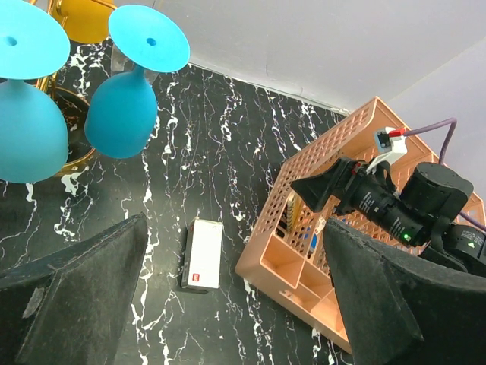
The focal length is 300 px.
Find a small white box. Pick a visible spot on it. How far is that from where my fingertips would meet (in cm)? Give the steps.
Where the fingertips would meet: pixel (233, 222), depth: about 14.9 cm
Small white box: pixel (205, 233), depth: about 52.4 cm
Ahead = object depth - fingertip depth = 52.4 - 14.9 = 37.5 cm
Right of the fingertips: about -5.5 cm
Down from the fingertips: about 6.8 cm
Straight-line distance = sqrt(ahead^2 + right^2 + down^2) = sqrt(37.5^2 + (-5.5)^2 + 6.8^2) = 38.5 cm
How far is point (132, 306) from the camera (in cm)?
45.3
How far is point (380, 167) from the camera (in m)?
0.453
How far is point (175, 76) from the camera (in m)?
0.684
